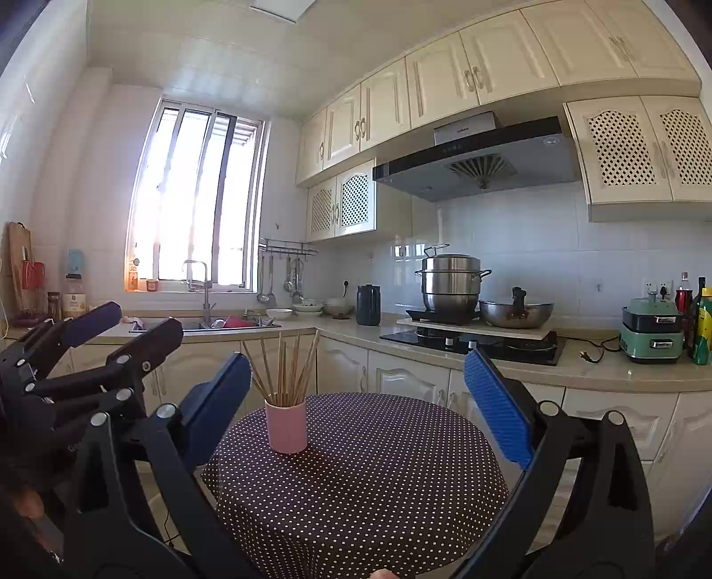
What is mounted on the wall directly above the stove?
A range hood
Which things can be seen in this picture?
A round table, a pink cup of sticks, a window, a sink, hanging utensils, a stove, pots, a range hood, cabinets, a green appliance, bottles and black gripper arms.
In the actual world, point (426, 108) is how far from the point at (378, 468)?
137.7 cm
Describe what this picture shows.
A bright kitchen with cream cabinets, seen past black robotic gripper arms with blue pads that face a round table covered in a dark polka-dot cloth.
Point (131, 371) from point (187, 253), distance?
181.9 cm
